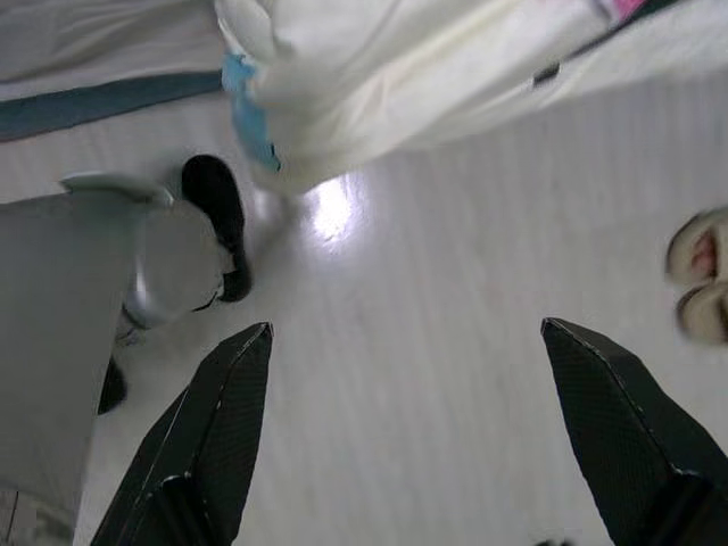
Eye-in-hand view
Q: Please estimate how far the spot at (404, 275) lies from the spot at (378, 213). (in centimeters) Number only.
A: 9.7
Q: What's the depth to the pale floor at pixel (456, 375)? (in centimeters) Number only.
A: 70.0
